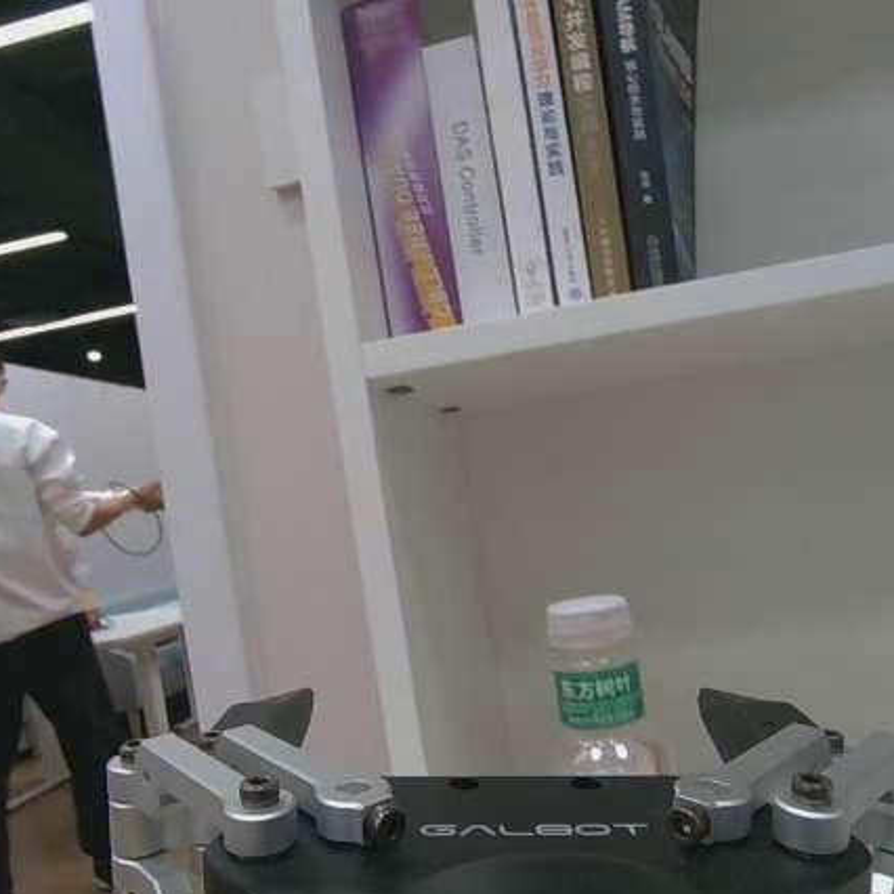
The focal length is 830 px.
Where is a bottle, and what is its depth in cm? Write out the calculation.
Position in the image: (590, 630)
Opposite edges: (557, 691), (641, 683)
Size in pixels = √((641 − 557)² + (691 − 683)²) = 84 px
Real size ≈ 3.9 cm
Distance from the camera = focal length × real size ÷ size in pixels = 830 × 3.9 ÷ 84 = 38.5 cm
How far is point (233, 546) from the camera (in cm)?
68.4
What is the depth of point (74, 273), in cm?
591.7
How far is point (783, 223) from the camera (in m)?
0.594
